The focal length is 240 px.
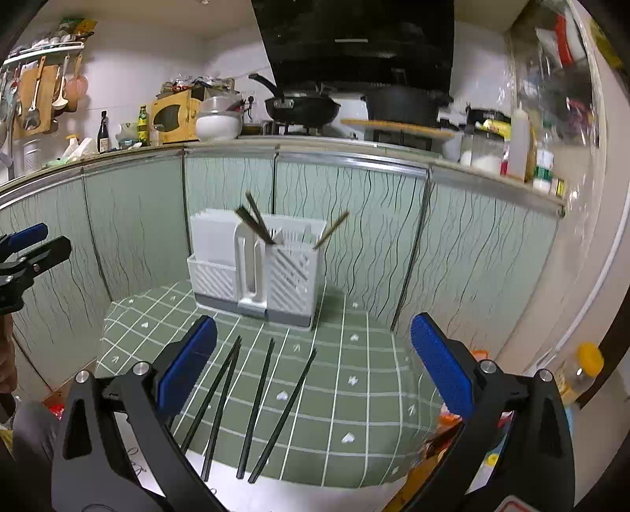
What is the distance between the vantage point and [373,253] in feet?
2.245

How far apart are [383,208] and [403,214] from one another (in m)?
0.055

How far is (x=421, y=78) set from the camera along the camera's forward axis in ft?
2.592

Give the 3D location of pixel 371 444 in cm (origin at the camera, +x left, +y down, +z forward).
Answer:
(-7.5, 24.4, 22.8)

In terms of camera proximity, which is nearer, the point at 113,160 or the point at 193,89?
the point at 113,160

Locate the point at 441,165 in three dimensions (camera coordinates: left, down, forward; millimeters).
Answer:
(-324, -217, 521)

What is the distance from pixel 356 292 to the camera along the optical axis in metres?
0.753

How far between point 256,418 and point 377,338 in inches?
10.09

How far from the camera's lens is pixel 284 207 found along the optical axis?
746 millimetres

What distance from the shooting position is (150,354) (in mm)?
313

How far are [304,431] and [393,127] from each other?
0.832 m

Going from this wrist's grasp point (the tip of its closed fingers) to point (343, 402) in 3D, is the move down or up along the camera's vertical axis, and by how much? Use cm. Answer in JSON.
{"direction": "down", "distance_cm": 17.6}

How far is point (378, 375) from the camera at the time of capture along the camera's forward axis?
1.098ft

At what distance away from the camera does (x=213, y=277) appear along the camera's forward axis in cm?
40.5

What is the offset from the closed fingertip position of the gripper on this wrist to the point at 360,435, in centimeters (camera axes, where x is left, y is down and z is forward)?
(-6.1, 20.1, 11.3)

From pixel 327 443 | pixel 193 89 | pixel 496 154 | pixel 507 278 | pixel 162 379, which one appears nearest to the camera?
pixel 162 379

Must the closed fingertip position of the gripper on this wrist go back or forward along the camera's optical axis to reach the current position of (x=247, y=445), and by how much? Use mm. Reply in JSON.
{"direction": "forward", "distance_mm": 88}

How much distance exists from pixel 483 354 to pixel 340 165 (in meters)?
0.720

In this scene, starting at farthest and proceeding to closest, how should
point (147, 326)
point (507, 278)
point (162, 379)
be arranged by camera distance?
1. point (507, 278)
2. point (147, 326)
3. point (162, 379)

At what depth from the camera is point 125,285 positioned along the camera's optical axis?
711mm

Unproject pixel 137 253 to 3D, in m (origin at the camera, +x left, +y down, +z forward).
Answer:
(0.665, 0.005, 0.745)

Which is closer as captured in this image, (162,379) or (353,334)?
(162,379)

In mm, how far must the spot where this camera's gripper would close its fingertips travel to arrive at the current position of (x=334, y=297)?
408

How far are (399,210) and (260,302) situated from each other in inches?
16.82

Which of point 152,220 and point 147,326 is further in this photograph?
point 152,220

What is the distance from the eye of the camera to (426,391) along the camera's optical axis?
12.59 inches

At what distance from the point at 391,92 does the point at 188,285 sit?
0.863 m
